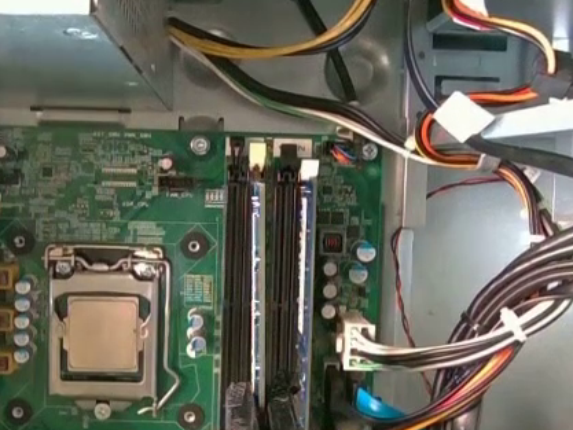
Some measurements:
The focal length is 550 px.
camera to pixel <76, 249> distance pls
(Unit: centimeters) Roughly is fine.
Maybe 23 cm.
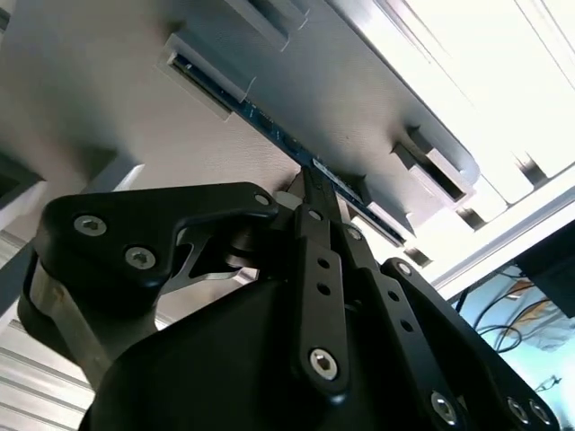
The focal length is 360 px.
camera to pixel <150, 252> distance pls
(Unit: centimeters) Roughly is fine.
Maybe 8 cm.
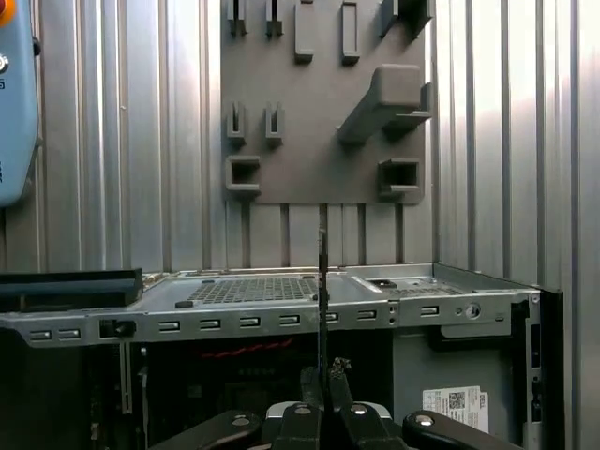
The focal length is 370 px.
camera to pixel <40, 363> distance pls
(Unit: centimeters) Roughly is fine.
Maybe 29 cm.
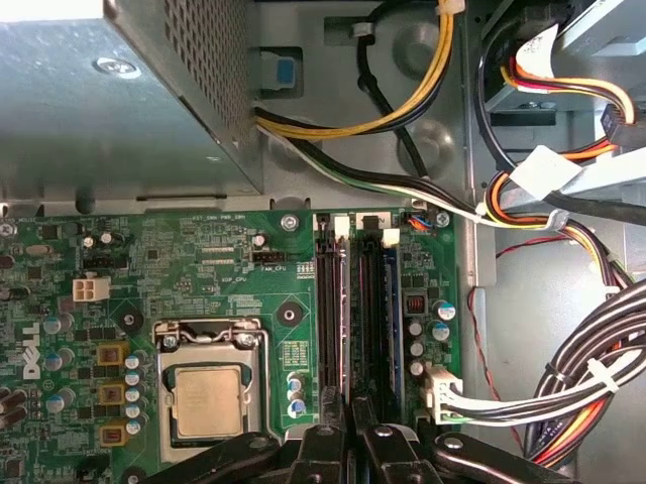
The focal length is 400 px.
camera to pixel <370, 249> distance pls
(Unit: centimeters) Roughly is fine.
Maybe 18 cm.
